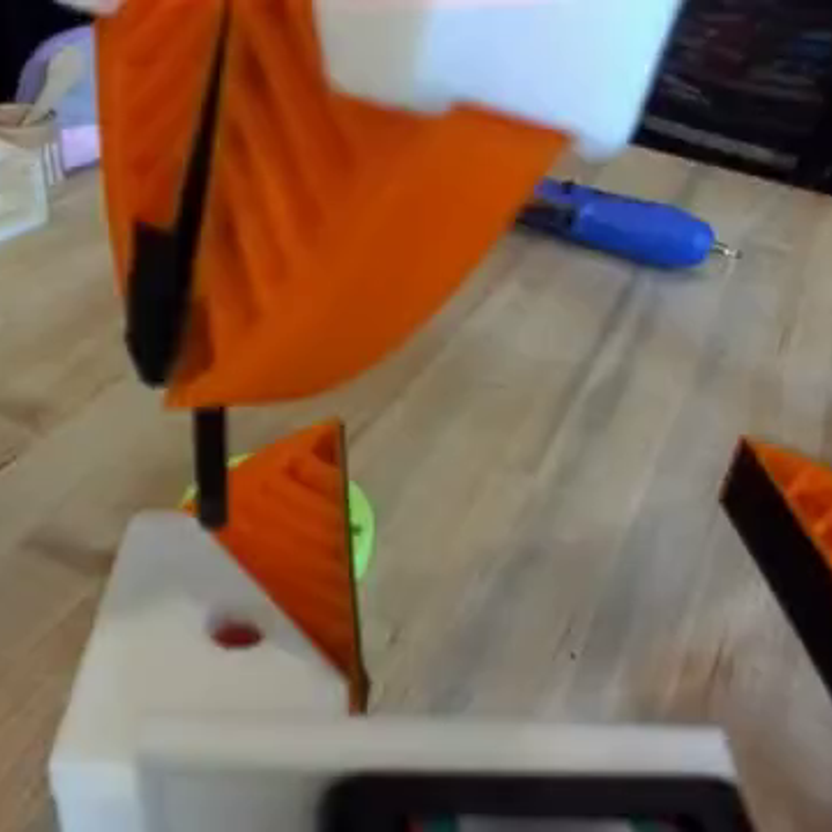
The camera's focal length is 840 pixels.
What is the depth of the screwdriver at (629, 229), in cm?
64.4
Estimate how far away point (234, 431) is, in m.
0.45
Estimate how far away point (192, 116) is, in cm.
10.5
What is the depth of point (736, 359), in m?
0.56
